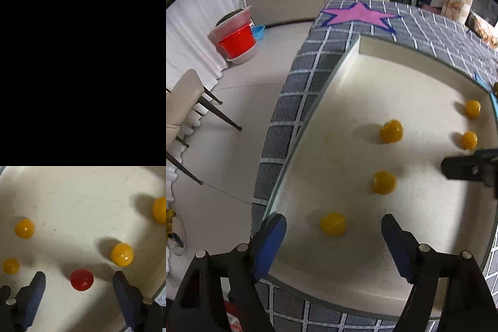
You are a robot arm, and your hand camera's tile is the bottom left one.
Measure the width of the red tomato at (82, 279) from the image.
0.9 in.
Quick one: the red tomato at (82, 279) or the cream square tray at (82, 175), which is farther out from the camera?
The cream square tray.
